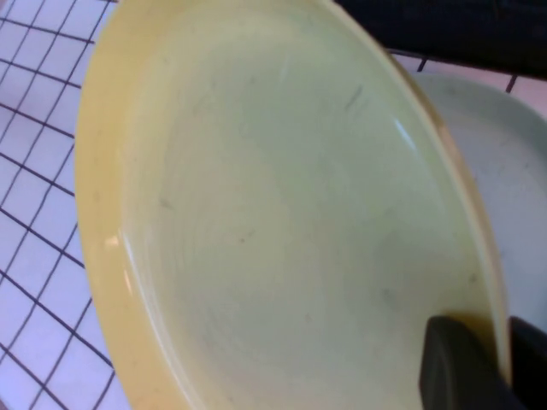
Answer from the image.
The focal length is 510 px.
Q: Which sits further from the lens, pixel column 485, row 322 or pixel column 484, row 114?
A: Pixel column 484, row 114
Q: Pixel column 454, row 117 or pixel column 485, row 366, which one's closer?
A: Pixel column 485, row 366
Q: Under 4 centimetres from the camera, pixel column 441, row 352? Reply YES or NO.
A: NO
